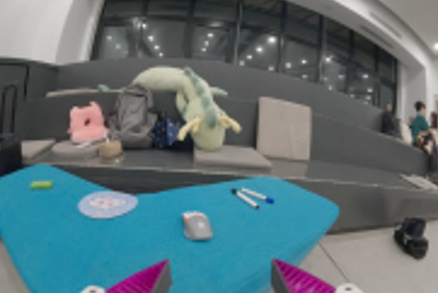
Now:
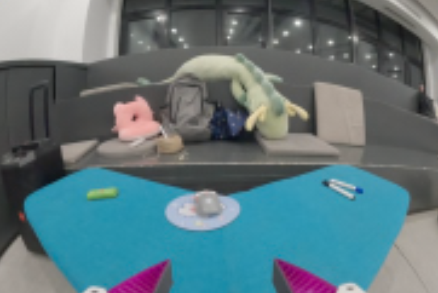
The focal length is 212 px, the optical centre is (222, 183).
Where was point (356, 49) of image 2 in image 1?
[323, 68]
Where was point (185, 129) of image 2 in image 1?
[126, 136]
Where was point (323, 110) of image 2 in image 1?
[264, 124]
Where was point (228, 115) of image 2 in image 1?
[168, 124]
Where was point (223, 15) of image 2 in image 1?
[193, 28]
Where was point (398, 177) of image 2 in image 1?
[337, 193]
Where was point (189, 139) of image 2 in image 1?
[131, 145]
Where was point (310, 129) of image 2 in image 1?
[251, 143]
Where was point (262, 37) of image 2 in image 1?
[227, 52]
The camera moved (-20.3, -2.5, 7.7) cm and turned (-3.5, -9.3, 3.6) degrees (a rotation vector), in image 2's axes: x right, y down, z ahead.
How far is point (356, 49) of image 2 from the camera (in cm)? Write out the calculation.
In image 1: (323, 68)
Lens distortion: too large to triangulate
Estimated depth ≈ 242.2 cm
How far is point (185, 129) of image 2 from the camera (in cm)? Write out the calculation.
In image 1: (126, 136)
Lens distortion: too large to triangulate
Estimated depth ≈ 123.4 cm
